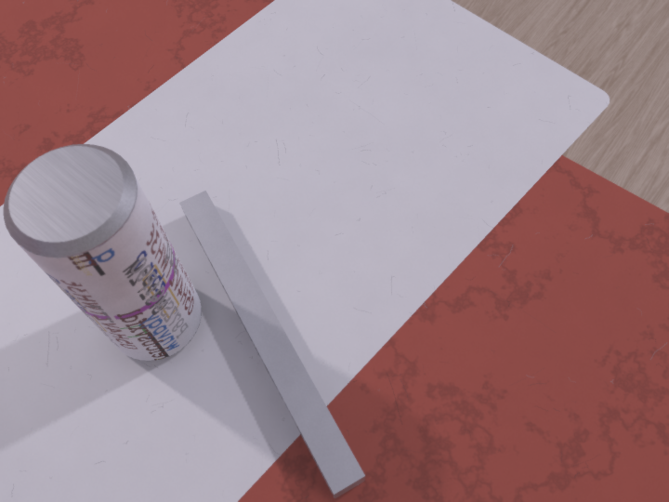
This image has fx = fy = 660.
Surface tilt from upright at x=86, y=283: 0 degrees
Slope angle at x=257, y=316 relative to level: 0 degrees
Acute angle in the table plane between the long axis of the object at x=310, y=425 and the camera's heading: 26 degrees
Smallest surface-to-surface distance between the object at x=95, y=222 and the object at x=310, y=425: 1.5 cm
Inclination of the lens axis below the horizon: 62 degrees
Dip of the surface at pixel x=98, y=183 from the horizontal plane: 0 degrees
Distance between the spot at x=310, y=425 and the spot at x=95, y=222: 15.0 cm
